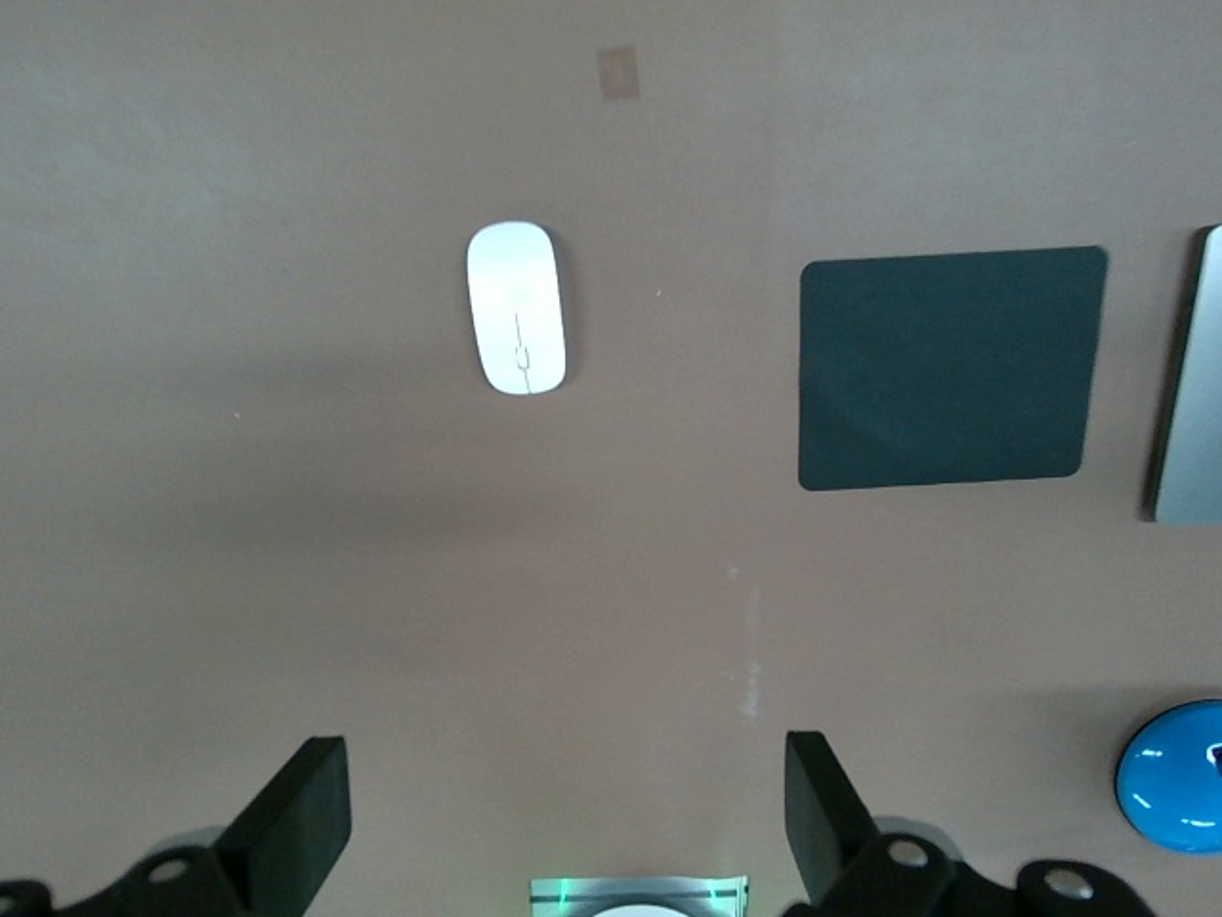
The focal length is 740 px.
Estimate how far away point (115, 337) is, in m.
0.503
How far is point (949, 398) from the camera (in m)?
0.518
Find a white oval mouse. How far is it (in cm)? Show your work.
Pixel: (510, 256)
Opposite edges: (505, 221), (528, 394)
Apparent size = √((528 − 505)² + (394 − 221)²) = 175 px
True size ≈ 11.4 cm
Depth = focal length × true size / apparent size = 740 × 11.4 / 175 = 48.2 cm
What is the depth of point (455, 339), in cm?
50.5
